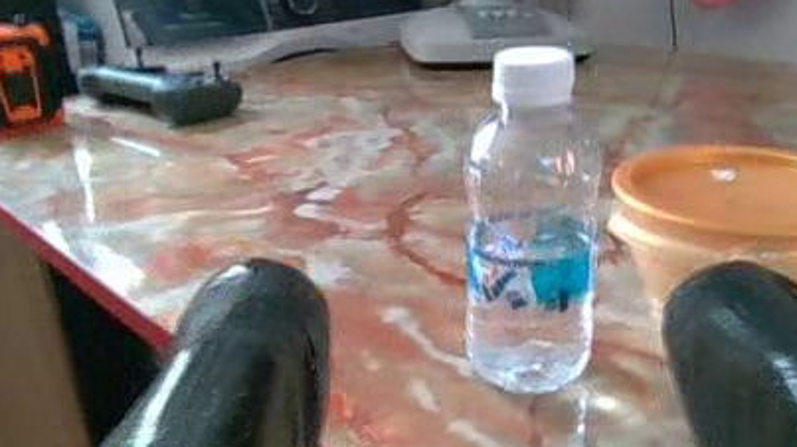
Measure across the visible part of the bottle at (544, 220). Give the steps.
Actual span ≈ 5.2 cm
Endpoints: (469, 220), (600, 220)
Span in pixels = 600 - 469 = 131 px
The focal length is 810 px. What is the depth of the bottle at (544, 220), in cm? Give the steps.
Depth = focal length * actual span / span in pixels = 810 * 5.2 / 131 = 32.2 cm
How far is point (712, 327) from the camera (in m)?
0.097
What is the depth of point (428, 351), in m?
0.376
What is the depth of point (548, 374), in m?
0.337
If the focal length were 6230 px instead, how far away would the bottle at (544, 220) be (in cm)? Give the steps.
Depth = focal length * actual span / span in pixels = 6230 * 5.2 / 131 = 247.3 cm
